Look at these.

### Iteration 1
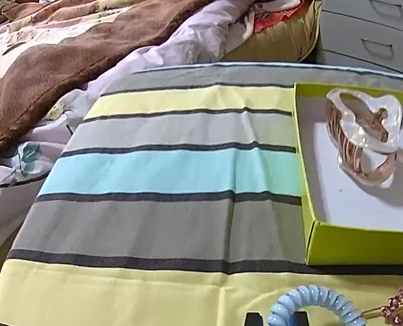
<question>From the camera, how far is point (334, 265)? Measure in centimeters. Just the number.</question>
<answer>15.6</answer>

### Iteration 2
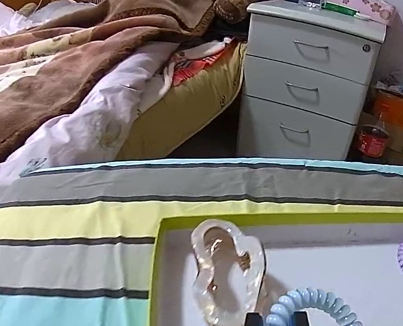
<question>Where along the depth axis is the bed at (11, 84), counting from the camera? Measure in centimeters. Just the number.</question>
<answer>77.5</answer>
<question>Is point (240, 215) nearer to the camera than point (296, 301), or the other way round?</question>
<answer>point (296, 301)</answer>
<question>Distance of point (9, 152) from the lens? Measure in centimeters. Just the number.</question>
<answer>48.9</answer>
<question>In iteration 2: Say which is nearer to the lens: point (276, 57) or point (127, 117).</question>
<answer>point (127, 117)</answer>
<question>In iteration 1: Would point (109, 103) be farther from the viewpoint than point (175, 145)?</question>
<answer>Yes</answer>

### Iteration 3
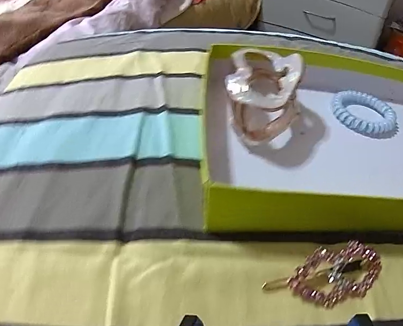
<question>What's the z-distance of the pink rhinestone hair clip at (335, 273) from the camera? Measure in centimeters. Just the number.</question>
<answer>13.7</answer>
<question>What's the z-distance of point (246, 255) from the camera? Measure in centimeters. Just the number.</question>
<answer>14.9</answer>
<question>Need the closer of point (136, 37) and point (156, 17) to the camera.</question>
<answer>point (136, 37)</answer>

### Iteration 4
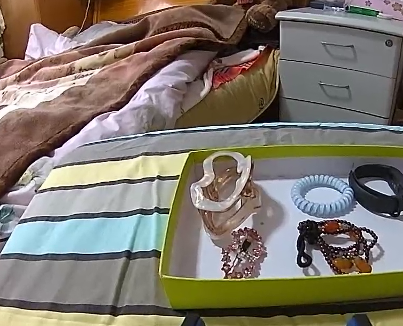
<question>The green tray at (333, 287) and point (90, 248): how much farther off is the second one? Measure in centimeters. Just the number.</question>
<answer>9.3</answer>
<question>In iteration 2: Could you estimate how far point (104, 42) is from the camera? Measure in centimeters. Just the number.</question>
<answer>81.8</answer>
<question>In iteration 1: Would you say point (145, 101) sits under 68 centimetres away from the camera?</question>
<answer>Yes</answer>
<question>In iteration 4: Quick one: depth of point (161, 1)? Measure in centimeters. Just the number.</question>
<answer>172.5</answer>
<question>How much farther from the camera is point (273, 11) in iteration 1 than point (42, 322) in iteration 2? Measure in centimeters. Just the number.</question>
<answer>71.0</answer>
